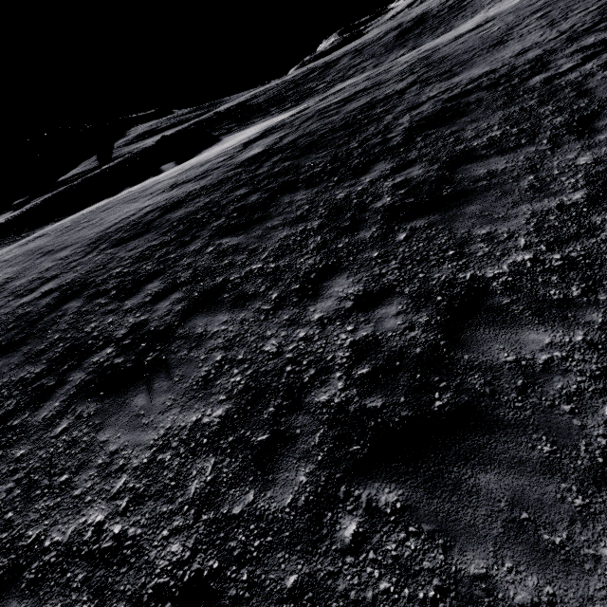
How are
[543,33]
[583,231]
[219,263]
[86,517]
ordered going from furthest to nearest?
[543,33], [219,263], [583,231], [86,517]

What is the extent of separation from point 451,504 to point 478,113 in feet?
28.5

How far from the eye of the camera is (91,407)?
4.37m

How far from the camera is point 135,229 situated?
9516 mm

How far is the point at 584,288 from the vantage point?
134 inches

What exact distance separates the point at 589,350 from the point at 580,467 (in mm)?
1171

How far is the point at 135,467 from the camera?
11.4 ft

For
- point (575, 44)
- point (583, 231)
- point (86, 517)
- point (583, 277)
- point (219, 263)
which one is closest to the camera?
point (86, 517)

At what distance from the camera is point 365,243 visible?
523 centimetres

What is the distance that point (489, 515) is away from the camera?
7.57 feet

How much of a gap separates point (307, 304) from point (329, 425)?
6.21ft

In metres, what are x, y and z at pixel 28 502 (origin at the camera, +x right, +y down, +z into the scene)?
(-3.21, 2.32, 3.54)

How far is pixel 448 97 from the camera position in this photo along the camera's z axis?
8.97 metres

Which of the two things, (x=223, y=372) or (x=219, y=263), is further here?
(x=219, y=263)

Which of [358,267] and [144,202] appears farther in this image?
[144,202]

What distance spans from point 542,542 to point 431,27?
132 ft

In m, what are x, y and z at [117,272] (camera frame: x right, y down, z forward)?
(-4.58, -0.76, 7.46)

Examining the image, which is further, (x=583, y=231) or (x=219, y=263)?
(x=219, y=263)

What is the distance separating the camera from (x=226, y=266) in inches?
240

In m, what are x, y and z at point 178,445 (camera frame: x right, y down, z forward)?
(-1.44, 1.64, 3.50)

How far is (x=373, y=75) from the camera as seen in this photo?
16.8 metres

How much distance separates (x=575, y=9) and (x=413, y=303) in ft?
47.5

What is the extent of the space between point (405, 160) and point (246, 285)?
15.6 feet
